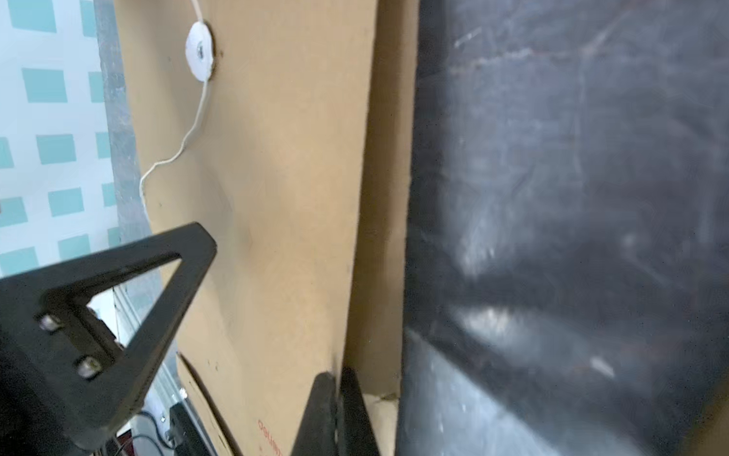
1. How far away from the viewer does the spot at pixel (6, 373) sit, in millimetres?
About 96 millimetres.
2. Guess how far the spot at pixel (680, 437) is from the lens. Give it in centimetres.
About 7.2 centimetres.
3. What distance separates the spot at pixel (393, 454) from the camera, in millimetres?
About 126 millimetres.
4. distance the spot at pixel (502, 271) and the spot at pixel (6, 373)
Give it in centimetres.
About 15.4 centimetres.
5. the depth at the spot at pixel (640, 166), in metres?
About 0.065 metres.
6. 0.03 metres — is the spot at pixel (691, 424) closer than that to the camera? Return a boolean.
False
